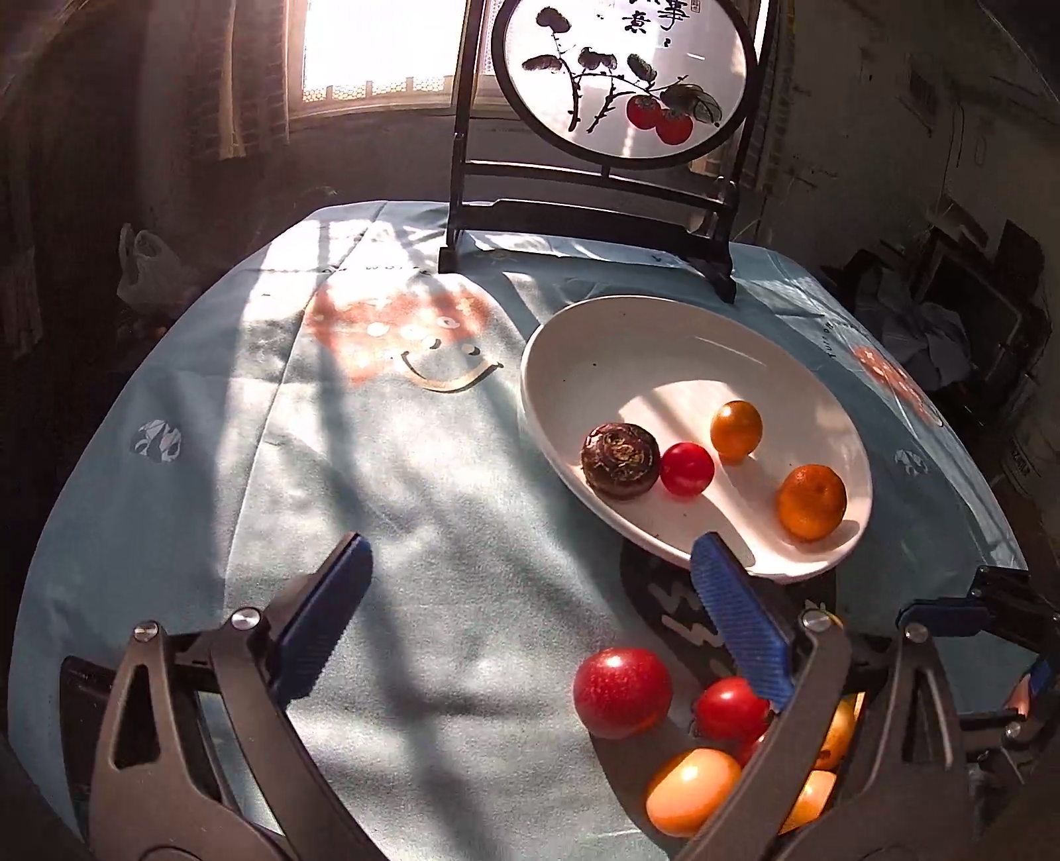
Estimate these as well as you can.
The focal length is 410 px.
Would it be incorrect to say the dark wrinkled fruit at <620, 455> sits farther from the lens than the red apple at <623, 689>?
no
When painting this scene from back to front, would the red apple be painted before the small red fruit at <686, 467>?
no
Which of the small red fruit at <686, 467> or the red apple leaves more empty space between itself and the top of the image?
the red apple
